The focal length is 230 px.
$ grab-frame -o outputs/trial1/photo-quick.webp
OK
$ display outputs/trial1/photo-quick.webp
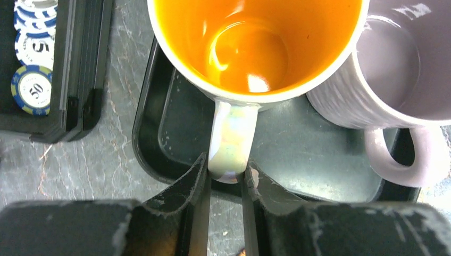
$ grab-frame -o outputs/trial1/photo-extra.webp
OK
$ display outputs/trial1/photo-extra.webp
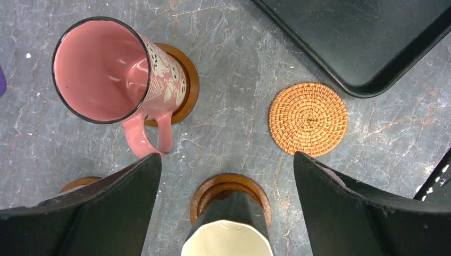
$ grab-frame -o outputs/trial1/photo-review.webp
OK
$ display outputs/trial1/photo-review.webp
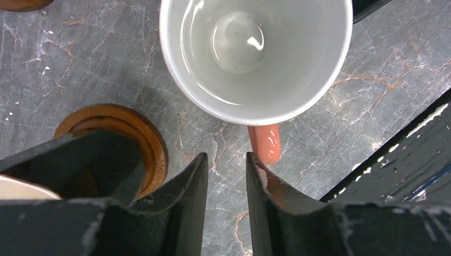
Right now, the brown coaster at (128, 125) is 4.4 in from the gripper tips.
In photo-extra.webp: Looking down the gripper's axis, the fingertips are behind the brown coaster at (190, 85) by 6.0 in.
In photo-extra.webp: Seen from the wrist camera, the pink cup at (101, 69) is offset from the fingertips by 5.2 in to the left.
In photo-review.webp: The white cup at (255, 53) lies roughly 3.9 in from the fingertips.
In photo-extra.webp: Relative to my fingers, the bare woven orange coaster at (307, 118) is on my right.
